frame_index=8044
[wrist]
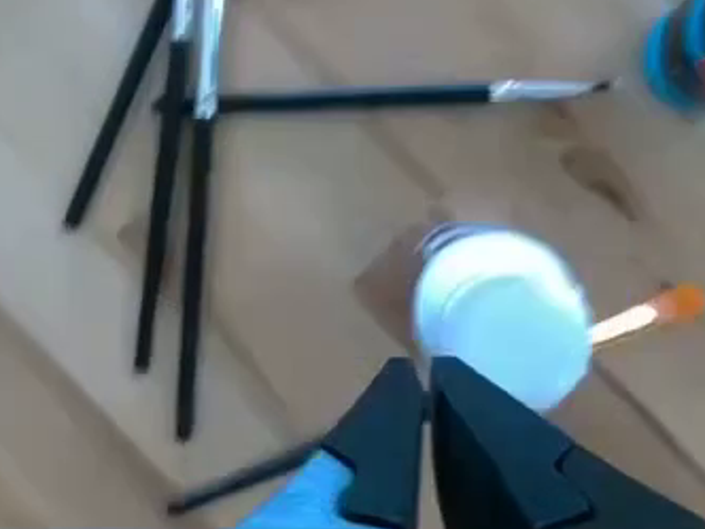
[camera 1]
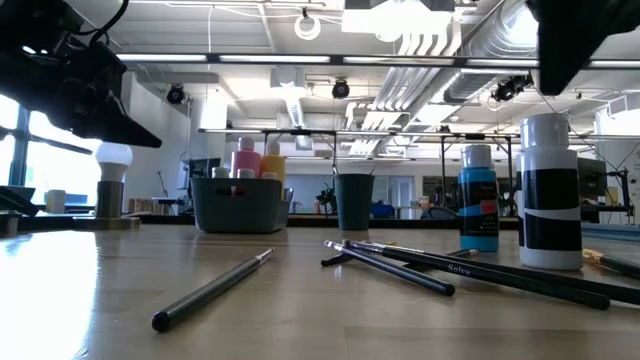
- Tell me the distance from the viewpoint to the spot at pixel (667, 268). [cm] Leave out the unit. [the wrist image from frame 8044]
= 21.4
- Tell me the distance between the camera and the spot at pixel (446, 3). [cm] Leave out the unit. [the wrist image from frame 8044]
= 21.0
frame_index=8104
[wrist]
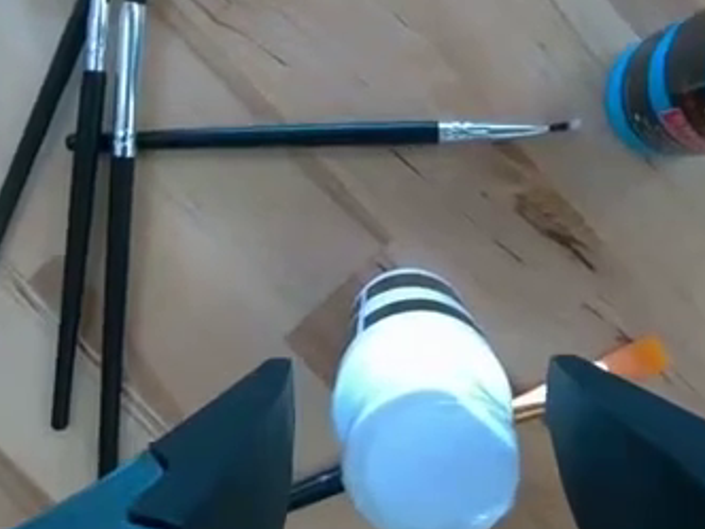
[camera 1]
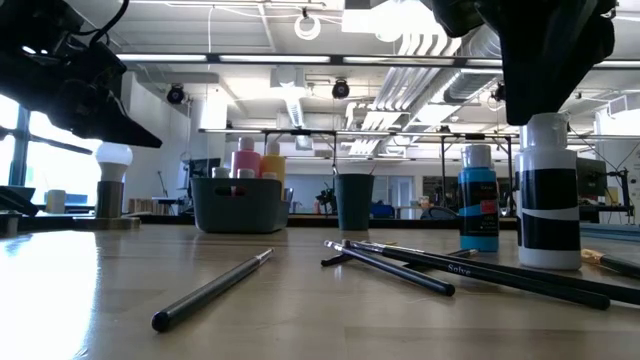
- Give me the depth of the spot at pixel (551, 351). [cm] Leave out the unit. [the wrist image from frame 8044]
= 12.1
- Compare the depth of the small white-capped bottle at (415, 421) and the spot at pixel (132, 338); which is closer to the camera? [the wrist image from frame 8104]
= small white-capped bottle at (415, 421)
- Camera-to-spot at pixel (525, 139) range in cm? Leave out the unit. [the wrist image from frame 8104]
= 19.4
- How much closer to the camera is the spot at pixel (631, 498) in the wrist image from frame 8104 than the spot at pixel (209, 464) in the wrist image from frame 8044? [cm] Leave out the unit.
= 15.1
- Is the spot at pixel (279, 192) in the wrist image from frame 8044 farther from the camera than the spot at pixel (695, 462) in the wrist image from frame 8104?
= yes
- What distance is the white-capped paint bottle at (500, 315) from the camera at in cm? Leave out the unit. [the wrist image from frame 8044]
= 12.2
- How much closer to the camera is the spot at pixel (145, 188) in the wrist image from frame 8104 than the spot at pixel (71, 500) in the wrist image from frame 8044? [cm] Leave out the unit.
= 3.4
